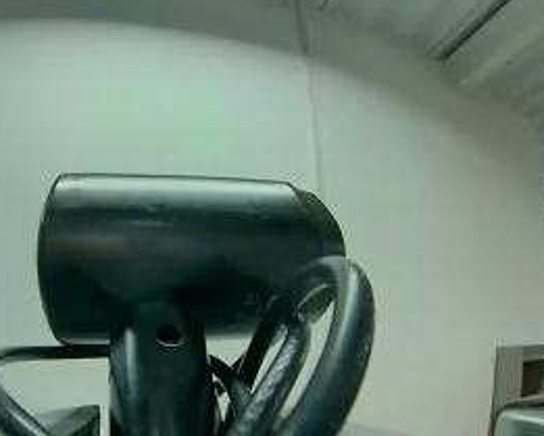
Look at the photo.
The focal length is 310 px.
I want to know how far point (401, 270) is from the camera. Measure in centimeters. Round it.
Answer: about 128cm
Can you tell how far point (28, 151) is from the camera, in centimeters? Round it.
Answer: about 84cm
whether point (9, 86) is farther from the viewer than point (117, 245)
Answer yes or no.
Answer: yes
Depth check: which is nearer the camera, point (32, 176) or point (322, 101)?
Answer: point (32, 176)
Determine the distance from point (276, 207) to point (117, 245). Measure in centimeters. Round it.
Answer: about 6cm
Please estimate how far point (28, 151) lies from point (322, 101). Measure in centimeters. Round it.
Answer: about 118cm
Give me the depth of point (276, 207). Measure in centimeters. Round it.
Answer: about 13cm
